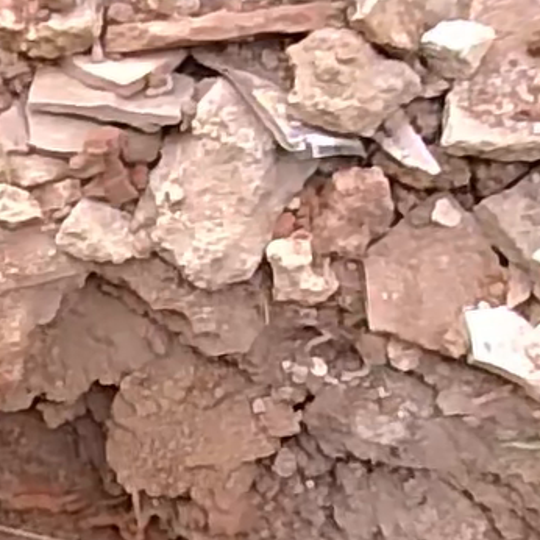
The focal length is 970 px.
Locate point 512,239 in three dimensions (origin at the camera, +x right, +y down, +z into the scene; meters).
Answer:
(0.119, -0.015, 0.483)

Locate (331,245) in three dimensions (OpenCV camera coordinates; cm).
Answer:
(2.9, -1.1, 45.5)

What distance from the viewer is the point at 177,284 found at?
19.31 inches

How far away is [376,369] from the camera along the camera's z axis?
0.54 metres

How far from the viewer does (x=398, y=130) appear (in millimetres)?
466

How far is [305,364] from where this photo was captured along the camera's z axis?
0.53 metres

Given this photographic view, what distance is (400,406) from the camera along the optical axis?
0.54 metres

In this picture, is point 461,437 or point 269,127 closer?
point 269,127

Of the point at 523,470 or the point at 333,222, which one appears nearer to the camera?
the point at 333,222

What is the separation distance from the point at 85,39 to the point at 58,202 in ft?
0.27

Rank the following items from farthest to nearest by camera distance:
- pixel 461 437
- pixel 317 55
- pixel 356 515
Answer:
1. pixel 356 515
2. pixel 461 437
3. pixel 317 55

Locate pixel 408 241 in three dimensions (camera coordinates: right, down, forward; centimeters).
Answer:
(6.7, -1.4, 47.9)

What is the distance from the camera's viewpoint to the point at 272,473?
58.0 centimetres

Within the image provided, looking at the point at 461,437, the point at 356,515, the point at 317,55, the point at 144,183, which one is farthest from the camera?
the point at 356,515

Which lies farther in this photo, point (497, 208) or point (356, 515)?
point (356, 515)

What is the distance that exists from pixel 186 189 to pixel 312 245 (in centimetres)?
6.7

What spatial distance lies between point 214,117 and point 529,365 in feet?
0.64

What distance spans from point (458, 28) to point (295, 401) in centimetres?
21.5

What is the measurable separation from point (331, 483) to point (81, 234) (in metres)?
0.23

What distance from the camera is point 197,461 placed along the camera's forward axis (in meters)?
0.57

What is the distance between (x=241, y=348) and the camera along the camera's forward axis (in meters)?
0.51

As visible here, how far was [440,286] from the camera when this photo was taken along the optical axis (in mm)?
483

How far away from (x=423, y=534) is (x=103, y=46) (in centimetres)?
32.7
